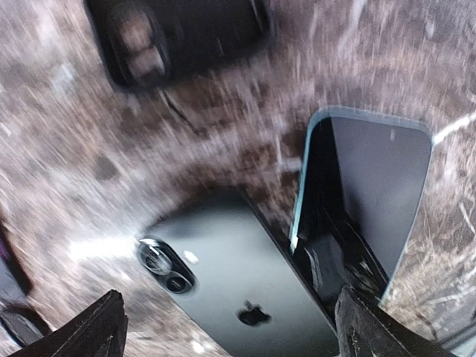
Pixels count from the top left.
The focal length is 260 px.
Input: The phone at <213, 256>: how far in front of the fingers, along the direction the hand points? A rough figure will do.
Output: 3 centimeters.
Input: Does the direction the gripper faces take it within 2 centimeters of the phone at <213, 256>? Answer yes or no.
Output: Yes.
